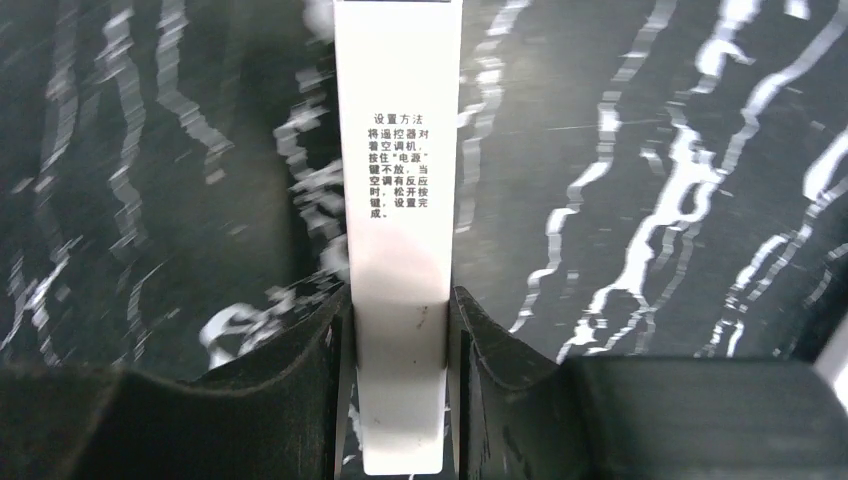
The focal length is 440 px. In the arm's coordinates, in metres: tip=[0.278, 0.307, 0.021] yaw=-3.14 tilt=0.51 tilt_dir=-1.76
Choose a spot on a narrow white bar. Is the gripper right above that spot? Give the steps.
Narrow white bar: pixel (396, 35)
Going straight down, the gripper lands at: (401, 295)
Offset right in the picture ≈ -0.002 m
Offset up in the picture ≈ 0.079 m
Picture right, in the arm's axes = (cos(yaw), sin(yaw)) = (cos(-3.14), sin(-3.14)) = (-1.000, -0.002)
Picture up, in the arm's axes = (-sin(yaw), cos(yaw)) = (0.002, -1.000)
Move = offset right × picture right + offset up × picture up = -0.002 × (-1.000, -0.002) + 0.079 × (0.002, -1.000) = (0.002, -0.079) m
Target = tip + move = (0.278, 0.307) + (0.002, -0.079) = (0.280, 0.228) m
Length of the move = √(0.002² + (-0.079)²) = 0.079 m
Lined up (within 0.02 m)? 0.079 ≥ 0.02, so no
